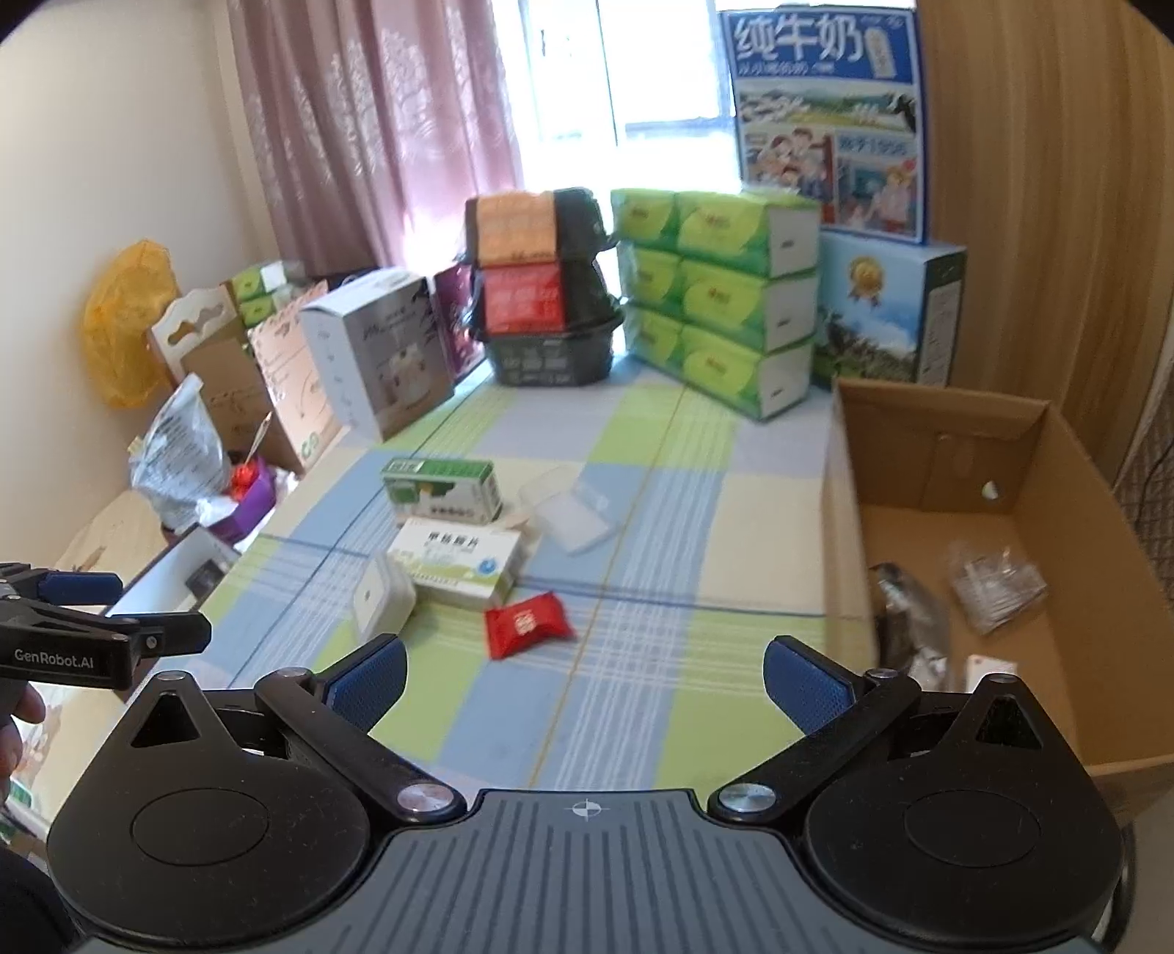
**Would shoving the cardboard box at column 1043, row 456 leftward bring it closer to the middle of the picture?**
yes

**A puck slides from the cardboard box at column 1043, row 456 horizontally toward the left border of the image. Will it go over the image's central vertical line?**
yes

